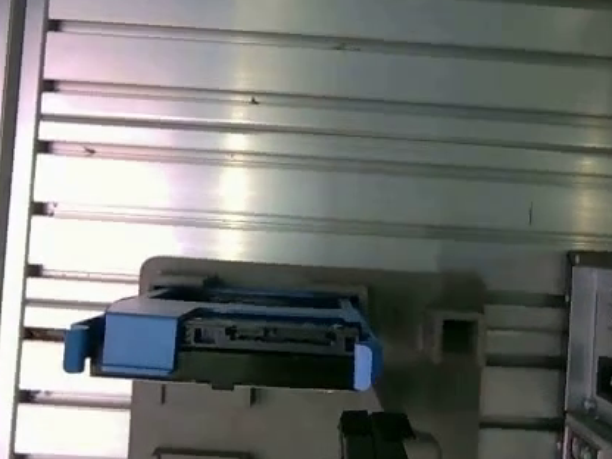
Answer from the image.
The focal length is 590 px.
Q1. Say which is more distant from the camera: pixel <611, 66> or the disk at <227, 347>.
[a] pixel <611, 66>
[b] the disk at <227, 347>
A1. [a] pixel <611, 66>

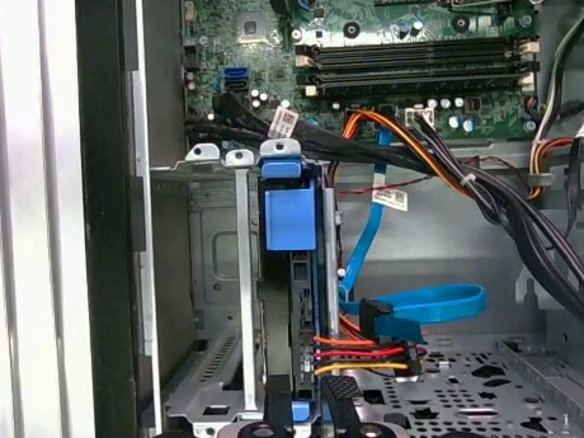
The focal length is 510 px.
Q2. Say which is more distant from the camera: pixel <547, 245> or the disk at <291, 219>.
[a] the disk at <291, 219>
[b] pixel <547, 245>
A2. [b] pixel <547, 245>

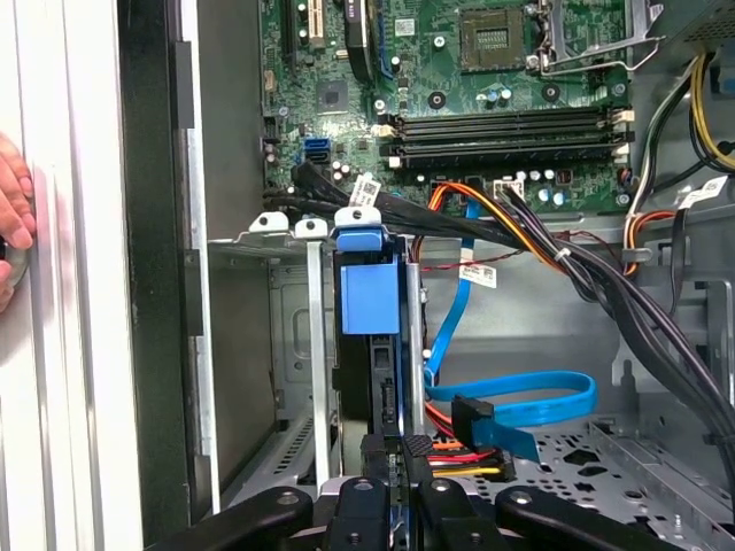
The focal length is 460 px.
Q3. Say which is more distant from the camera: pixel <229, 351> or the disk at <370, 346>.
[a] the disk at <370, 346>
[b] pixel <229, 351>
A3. [b] pixel <229, 351>

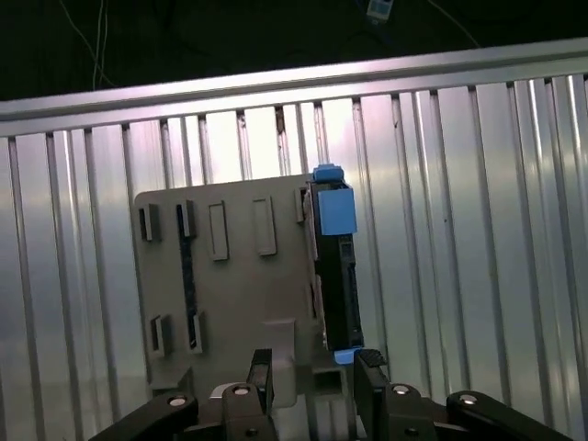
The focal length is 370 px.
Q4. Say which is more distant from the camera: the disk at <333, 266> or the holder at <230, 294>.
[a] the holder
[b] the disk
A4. [a] the holder

